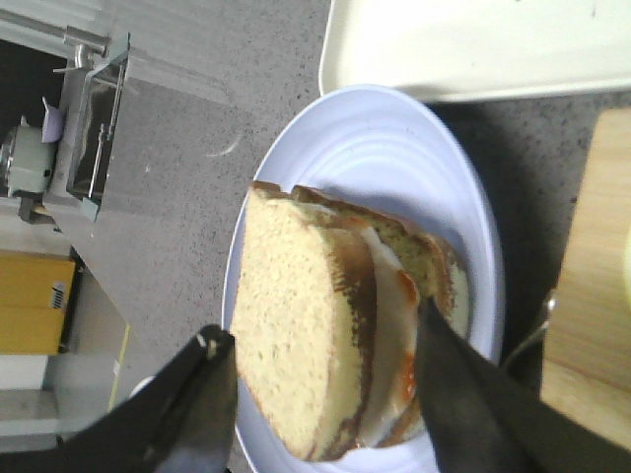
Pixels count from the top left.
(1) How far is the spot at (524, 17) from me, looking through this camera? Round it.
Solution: Approximately 8 in
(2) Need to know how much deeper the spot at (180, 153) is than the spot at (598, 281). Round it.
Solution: Approximately 15 in
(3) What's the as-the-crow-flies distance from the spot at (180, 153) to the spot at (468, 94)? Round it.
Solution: Approximately 16 in
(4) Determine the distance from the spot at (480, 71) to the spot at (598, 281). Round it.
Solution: Approximately 4 in
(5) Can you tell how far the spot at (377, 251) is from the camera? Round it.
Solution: Approximately 8 in
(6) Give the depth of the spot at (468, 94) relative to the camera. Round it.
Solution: Approximately 8 in
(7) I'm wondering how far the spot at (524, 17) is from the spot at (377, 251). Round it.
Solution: Approximately 4 in
